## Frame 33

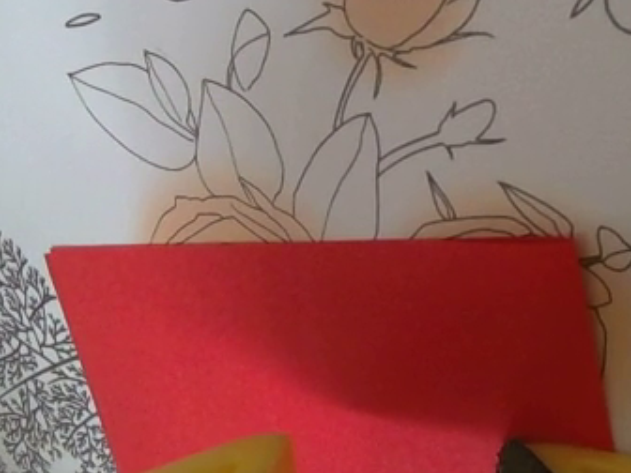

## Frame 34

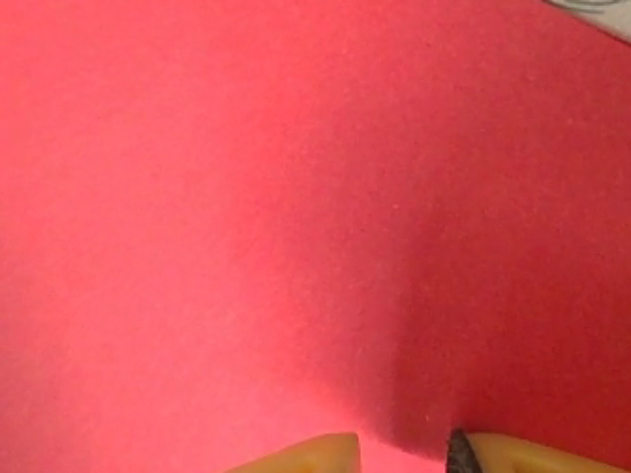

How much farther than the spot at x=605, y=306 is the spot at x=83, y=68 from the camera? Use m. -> approx. 0.034 m
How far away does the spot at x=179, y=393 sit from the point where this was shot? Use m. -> approx. 0.119 m
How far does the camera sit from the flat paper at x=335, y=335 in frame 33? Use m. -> approx. 0.100 m
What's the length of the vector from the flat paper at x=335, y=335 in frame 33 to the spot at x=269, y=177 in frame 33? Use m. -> approx. 0.023 m
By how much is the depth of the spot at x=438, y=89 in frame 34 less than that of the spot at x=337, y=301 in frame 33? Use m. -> 0.025 m
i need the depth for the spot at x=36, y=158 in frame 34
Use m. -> approx. 0.118 m
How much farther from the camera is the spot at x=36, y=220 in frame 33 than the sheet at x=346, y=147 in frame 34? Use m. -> 0.051 m
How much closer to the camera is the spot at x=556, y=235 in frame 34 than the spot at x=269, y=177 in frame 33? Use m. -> 0.028 m
